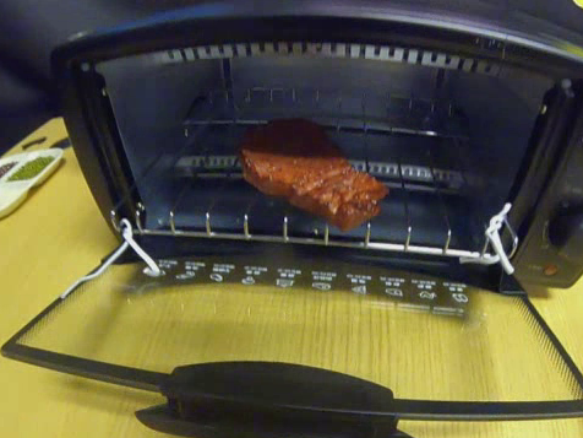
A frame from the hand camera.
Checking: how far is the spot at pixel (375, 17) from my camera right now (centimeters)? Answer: It's roughly 15.1 centimeters from the lens.
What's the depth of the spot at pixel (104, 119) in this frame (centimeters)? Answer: Approximately 20.4 centimeters.
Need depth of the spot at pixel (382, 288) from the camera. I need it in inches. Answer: I'd estimate 10.1 inches.
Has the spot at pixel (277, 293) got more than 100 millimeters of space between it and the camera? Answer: Yes.
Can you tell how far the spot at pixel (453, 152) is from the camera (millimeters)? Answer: Roughly 331 millimeters.
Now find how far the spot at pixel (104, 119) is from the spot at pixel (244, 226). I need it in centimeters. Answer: About 12.3 centimeters, straight-line.
